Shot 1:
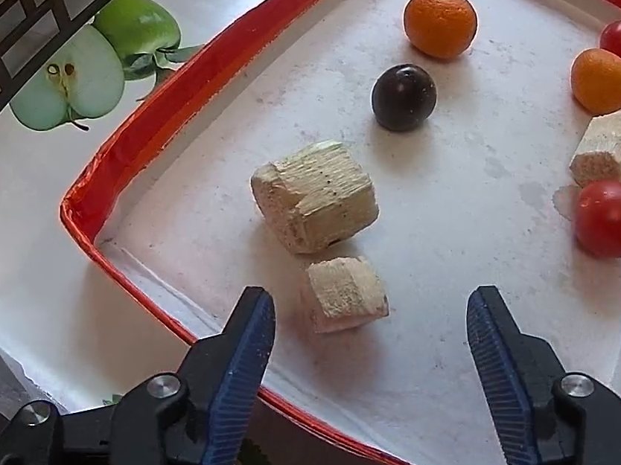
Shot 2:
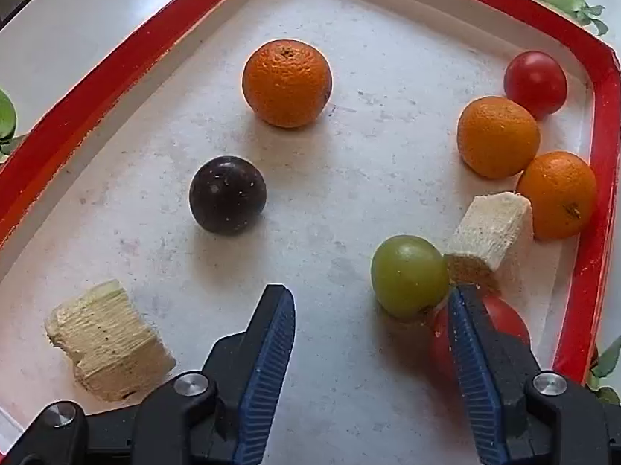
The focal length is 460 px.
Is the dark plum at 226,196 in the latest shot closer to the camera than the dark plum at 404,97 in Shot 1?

yep

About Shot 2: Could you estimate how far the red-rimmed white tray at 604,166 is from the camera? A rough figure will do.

7 in

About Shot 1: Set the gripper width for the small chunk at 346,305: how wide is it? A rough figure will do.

1 in

